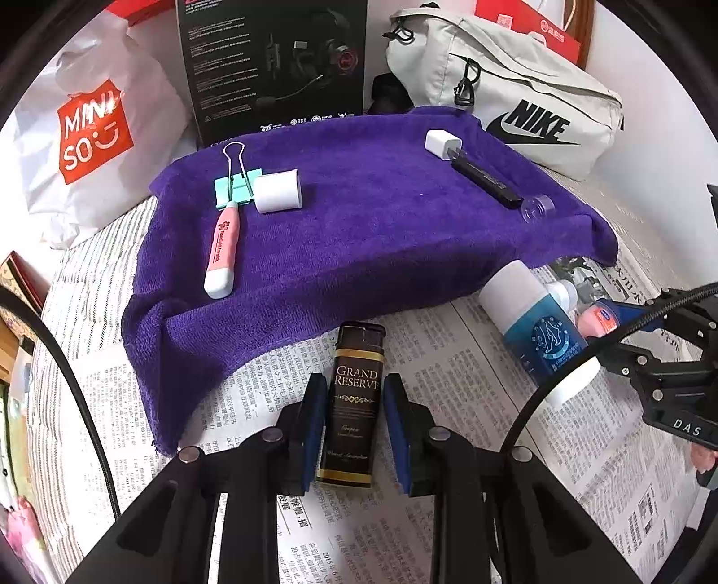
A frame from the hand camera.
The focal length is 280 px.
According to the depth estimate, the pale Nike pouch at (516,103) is two hundred eighteen millimetres from the camera.
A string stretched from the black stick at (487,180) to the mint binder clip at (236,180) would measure two hundred nineteen millimetres.
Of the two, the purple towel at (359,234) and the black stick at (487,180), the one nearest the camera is the purple towel.
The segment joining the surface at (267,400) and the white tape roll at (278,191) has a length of one hundred thirty-five millimetres.
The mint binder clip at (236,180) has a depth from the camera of one hundred ninety millimetres.
